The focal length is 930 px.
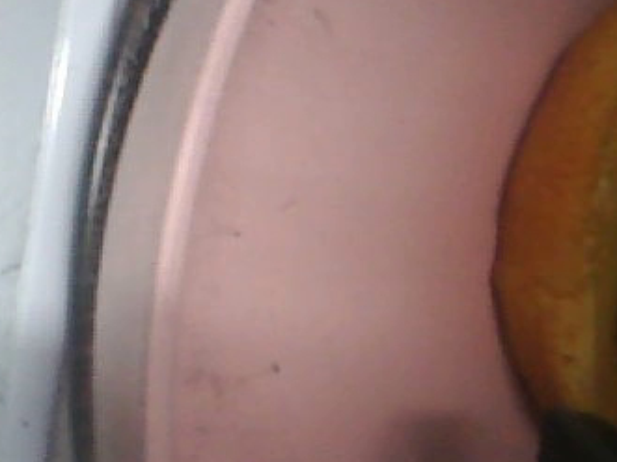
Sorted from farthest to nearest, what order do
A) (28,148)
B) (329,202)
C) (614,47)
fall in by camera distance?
(614,47) → (329,202) → (28,148)

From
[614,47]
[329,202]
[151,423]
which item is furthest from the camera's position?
[614,47]

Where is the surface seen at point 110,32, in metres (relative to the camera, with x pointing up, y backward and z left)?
(0.029, -0.134, 0.029)

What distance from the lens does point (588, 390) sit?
0.535 ft

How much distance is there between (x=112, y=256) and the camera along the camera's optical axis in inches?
4.25

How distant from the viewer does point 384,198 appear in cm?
16.0

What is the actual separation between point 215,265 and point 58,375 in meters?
0.027

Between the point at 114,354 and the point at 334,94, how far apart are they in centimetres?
6.4

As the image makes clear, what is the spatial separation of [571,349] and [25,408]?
9.1 centimetres

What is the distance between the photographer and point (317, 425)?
0.152 m

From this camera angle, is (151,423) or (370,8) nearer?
(151,423)

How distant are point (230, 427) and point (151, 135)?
5.4 centimetres

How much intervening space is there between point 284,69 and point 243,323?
39 millimetres

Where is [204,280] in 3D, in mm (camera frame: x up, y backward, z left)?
(-7, -134, 15)

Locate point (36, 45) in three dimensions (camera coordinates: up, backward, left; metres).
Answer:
(0.027, -0.135, 0.040)

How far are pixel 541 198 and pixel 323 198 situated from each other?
4.3cm

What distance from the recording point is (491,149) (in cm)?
17.6

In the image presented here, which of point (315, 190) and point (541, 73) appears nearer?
point (315, 190)

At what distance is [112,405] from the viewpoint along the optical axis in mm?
105

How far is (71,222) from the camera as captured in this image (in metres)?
0.132

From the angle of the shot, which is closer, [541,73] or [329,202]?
[329,202]

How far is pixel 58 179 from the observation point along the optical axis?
0.428 feet

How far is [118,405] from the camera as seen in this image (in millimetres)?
103
